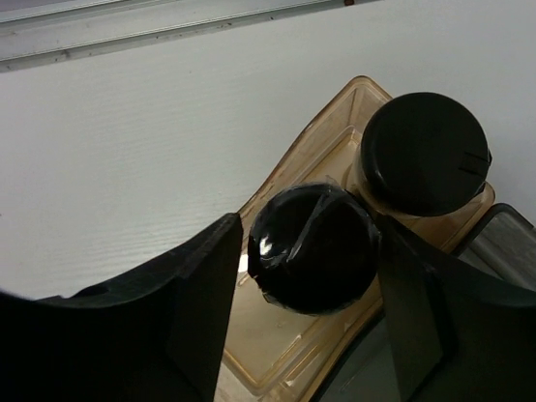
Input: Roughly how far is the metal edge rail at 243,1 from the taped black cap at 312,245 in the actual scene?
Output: 20.1 cm
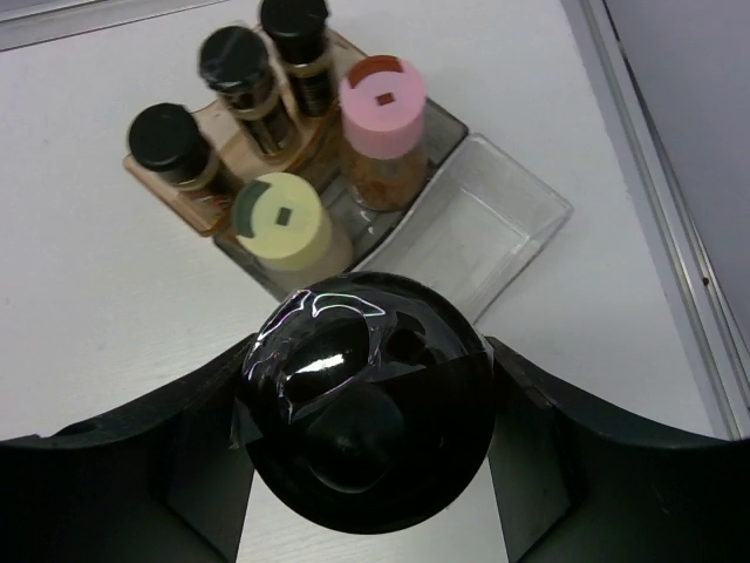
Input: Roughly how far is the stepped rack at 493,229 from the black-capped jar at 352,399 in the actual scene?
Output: 26.3 cm
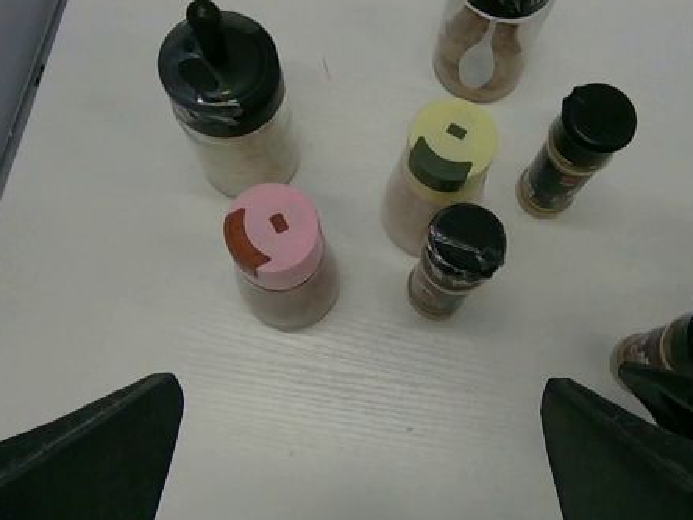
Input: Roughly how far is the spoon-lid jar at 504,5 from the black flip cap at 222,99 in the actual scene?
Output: 16.9 cm
